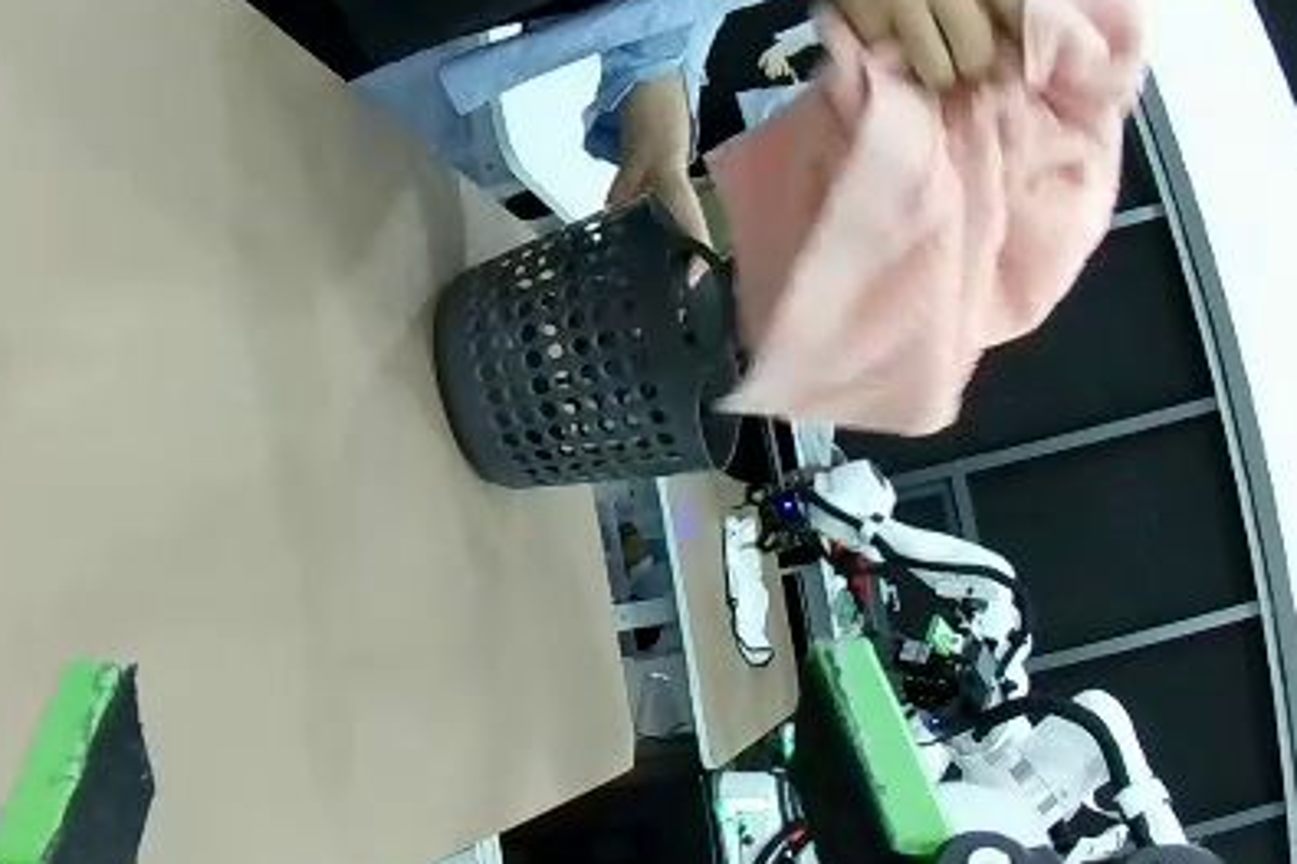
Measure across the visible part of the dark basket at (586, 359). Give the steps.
True span ≈ 20.2 cm
Edge pixels: (571, 226), (598, 477)
Span in the image = sqrt((598 - 571)^2 + (477 - 226)^2) = 252 px
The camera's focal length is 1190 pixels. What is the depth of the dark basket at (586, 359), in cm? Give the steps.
Distance from the camera = focal length * true span / span in the image = 1190 * 20.2 / 252 = 95.4 cm
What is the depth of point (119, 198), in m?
0.616
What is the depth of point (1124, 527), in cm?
446.3
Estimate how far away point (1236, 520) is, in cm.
422.9
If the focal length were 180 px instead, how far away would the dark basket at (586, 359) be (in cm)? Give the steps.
Distance from the camera = focal length * true span / span in the image = 180 * 20.2 / 252 = 14.4 cm
